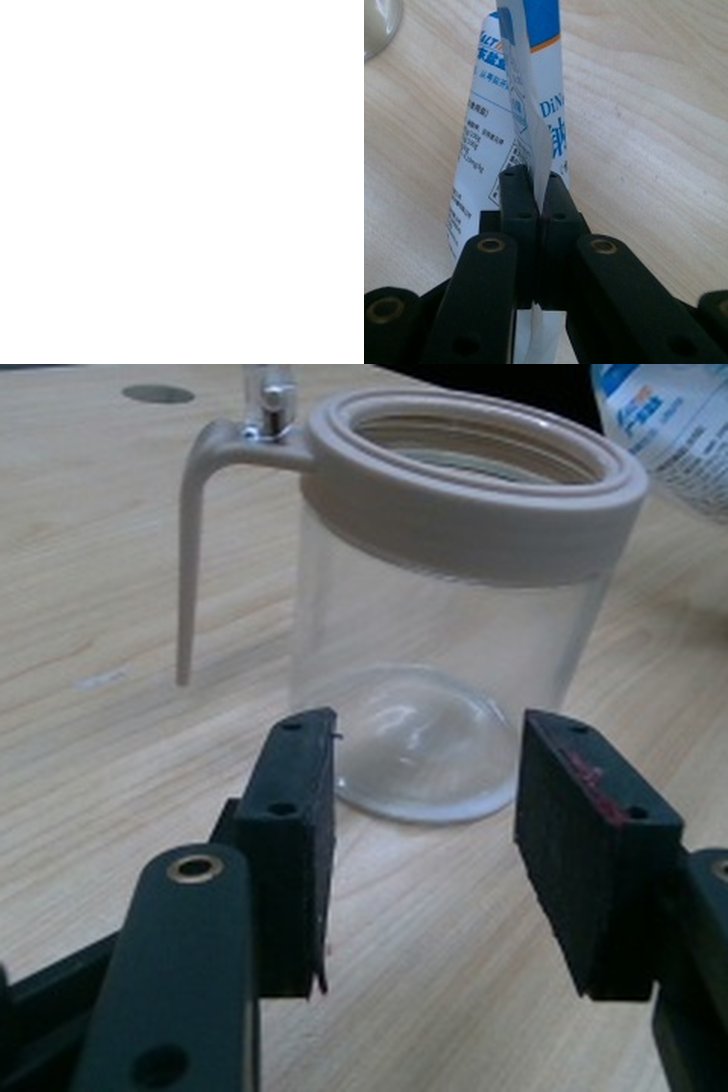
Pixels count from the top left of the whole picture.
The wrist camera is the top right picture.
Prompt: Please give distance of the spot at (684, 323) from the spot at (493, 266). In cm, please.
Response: approximately 3.4cm

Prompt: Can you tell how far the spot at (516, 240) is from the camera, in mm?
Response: approximately 80mm

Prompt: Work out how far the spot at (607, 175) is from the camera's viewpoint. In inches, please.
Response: approximately 8.5in

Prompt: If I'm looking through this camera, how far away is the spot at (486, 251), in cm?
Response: approximately 7.0cm

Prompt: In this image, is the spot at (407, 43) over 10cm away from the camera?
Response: yep

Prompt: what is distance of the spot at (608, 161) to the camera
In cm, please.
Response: approximately 21.6cm

